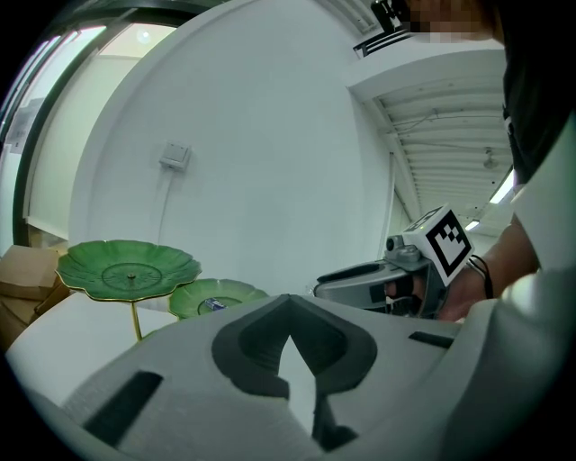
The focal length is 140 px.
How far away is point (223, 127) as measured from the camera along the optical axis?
42.3 centimetres

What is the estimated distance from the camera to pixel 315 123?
2.179 feet

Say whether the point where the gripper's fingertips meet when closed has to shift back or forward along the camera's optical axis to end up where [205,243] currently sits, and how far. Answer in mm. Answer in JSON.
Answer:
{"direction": "forward", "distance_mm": 345}

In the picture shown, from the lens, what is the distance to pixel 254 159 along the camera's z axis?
514mm

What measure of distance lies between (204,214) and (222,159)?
0.705ft

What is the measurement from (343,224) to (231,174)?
76.8 cm

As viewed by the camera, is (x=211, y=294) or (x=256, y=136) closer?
(x=211, y=294)

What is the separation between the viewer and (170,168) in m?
0.353

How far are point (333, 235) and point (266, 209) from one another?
50.0 cm

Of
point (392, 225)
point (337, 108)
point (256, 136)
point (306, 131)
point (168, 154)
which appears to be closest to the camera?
point (168, 154)

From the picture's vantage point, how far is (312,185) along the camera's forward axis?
705 mm

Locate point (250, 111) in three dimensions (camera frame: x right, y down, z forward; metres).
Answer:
(-0.158, -0.502, 0.464)

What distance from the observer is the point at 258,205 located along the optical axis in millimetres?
553

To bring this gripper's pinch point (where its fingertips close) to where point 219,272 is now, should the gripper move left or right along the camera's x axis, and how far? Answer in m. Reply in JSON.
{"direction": "left", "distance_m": 0.279}

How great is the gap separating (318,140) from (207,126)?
57.3cm

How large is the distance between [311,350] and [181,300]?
246 mm

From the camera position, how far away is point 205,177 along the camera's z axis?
0.426 m

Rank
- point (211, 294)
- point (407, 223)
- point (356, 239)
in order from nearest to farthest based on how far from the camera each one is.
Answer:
point (211, 294)
point (356, 239)
point (407, 223)

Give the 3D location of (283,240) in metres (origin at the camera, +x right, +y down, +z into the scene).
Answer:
(-0.022, 0.060, 0.643)

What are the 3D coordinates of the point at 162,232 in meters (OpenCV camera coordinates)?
(-0.424, 0.015, 0.364)

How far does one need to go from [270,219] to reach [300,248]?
238 mm

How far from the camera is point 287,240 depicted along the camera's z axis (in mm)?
658

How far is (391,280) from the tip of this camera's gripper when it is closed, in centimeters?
9.6

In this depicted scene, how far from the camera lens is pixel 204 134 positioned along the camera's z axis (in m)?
0.392

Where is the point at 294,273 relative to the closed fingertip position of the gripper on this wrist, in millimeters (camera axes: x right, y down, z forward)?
(30, 190, 603)

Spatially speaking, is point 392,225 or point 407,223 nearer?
point 392,225

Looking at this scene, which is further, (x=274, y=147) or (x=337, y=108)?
(x=337, y=108)
